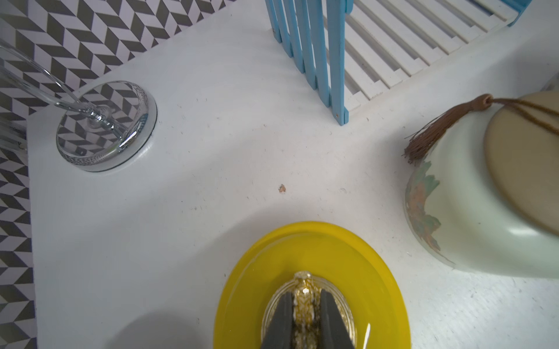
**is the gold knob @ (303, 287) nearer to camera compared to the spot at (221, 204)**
yes

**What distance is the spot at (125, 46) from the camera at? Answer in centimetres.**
35.9 cm

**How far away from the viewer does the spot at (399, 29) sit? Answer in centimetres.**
28.8 cm

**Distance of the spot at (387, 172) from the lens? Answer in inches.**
9.3 in

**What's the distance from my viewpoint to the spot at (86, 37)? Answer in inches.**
12.9 in

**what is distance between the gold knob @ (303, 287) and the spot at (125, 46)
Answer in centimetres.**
50.6 cm

